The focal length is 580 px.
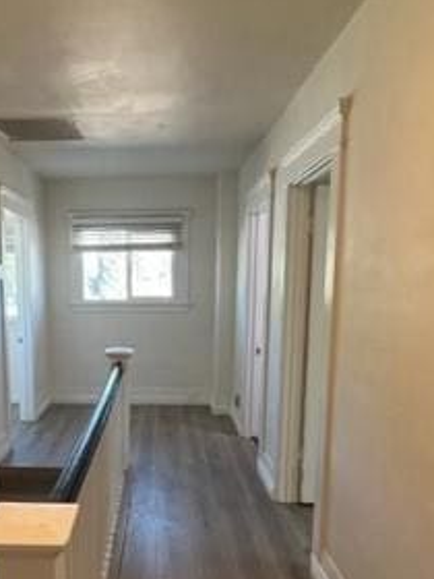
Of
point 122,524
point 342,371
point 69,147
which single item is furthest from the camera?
point 69,147

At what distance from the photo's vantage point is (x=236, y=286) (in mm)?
6006

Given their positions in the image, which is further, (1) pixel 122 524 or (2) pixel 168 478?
(2) pixel 168 478

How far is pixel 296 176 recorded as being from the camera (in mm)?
3408

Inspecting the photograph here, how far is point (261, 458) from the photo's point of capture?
14.0 feet

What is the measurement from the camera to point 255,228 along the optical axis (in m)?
4.98

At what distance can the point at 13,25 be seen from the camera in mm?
2374

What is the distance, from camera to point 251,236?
516 cm

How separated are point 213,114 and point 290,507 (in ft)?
8.35

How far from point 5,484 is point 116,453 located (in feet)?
4.88

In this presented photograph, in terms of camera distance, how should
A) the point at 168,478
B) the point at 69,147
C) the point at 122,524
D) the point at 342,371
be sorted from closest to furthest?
the point at 342,371 < the point at 122,524 < the point at 168,478 < the point at 69,147

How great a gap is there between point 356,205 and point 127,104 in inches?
70.3

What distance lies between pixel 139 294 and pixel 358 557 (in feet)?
14.7

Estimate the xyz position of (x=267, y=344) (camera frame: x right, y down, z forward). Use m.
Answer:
(0.34, 0.42, 4.28)

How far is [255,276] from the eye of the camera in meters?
4.91

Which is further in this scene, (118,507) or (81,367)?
(81,367)

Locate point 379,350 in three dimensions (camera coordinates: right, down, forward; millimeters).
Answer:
(543, 224, 2107)

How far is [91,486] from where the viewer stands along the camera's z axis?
6.57 ft

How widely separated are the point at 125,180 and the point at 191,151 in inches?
54.7

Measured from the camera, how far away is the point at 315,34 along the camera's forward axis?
2.67 meters

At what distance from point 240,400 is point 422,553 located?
3867mm

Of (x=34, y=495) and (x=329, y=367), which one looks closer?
(x=329, y=367)

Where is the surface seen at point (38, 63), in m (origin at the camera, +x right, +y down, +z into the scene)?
(-0.87, -1.08, 2.81)
